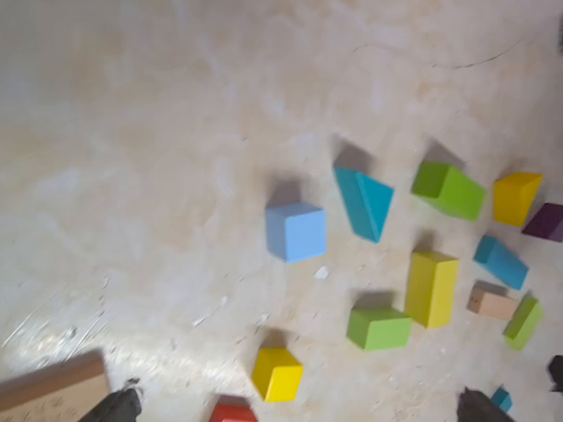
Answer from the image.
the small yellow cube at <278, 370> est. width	3 cm
